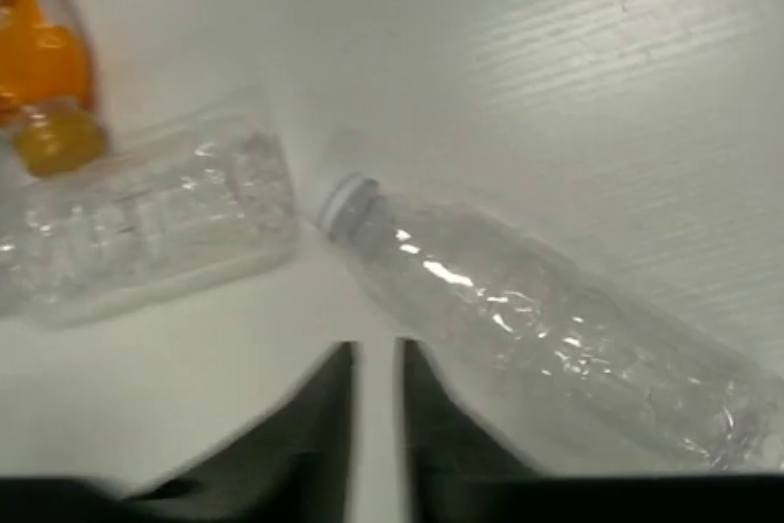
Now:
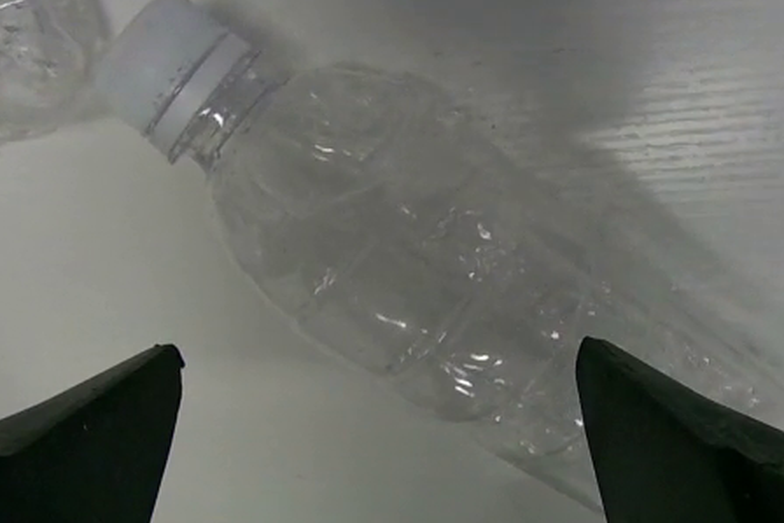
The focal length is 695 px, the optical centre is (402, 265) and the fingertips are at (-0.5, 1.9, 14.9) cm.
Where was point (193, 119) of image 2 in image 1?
[342, 211]
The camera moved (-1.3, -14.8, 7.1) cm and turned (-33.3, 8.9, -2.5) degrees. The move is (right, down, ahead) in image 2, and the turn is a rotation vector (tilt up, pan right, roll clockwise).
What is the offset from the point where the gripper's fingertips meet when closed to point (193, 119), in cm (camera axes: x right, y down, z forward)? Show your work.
In image 1: (342, 211)
Lens distortion: small
Without the rotation = (342, 211) rotated by (33.3, -8.9, 2.5) degrees = (210, -291)
Disparity in y = -291 - 119 = -410 px
Pixels from centre = -291 - 265 = -556 px
Depth = (focal length * move down - pixels from centre * move ahead) / disparity = (695 * (-14.8) - (-556) * 7.1) / (-410) = (-10286 - (-3947.6)) / (-410) = -6338.4 / (-410) = 15.5 cm
Right of the camera = (x - centre x) * depth / focal length = (193 - 402) * 15.5 / 695 = -4.7 cm
Down from the camera = (y - centre y) * depth / focal length = (119 - 265) * 15.5 / 695 = -3.3 cm
Offset = (right, down, depth) - fingertips = (-4.7, -3.3, 15.5) - (-0.5, 1.9, 14.9) = (-4.2, -5.2, 0.6) cm
Would closing now pinch that exact spot? no
